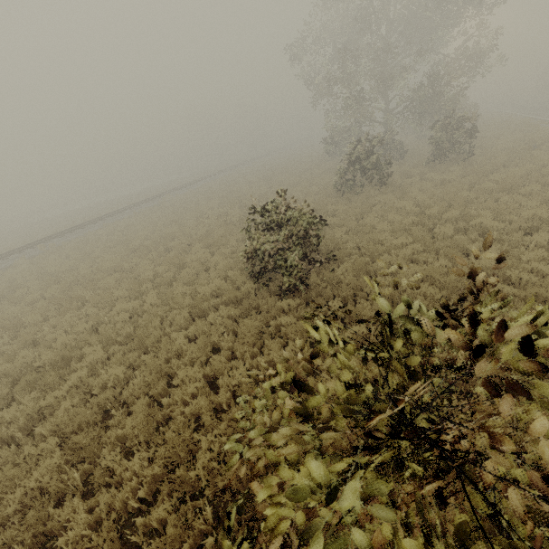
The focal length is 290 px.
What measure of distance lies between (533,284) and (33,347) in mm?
14793

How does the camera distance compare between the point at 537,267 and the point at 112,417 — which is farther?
the point at 537,267

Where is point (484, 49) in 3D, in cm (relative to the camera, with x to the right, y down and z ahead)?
(1584, -1698, 2207)

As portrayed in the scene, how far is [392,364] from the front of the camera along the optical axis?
1.86m

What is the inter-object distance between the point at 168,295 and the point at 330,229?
769cm

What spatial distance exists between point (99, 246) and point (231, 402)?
19213mm

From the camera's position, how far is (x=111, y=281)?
1292 cm

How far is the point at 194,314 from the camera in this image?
9.09m

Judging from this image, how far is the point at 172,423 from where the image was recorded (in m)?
5.83

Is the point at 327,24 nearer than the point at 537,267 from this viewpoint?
No

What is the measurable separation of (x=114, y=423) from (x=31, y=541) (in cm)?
195

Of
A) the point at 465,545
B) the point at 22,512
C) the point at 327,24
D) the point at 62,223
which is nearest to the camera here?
the point at 465,545

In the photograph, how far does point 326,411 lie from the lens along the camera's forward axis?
1694 millimetres

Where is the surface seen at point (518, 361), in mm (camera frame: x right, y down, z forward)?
(1089, 388, 1279)

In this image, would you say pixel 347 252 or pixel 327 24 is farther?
pixel 327 24

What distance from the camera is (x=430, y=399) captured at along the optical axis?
2252 millimetres

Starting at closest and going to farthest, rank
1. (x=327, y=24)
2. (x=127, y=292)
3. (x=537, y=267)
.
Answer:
(x=537, y=267)
(x=127, y=292)
(x=327, y=24)

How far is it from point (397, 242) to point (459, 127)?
12.7 m

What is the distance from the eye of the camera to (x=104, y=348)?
8.59 meters

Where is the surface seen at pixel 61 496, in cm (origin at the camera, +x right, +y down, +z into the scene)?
(-374, 389, 503)

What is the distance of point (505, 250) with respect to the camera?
8458 millimetres

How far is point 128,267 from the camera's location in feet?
47.4
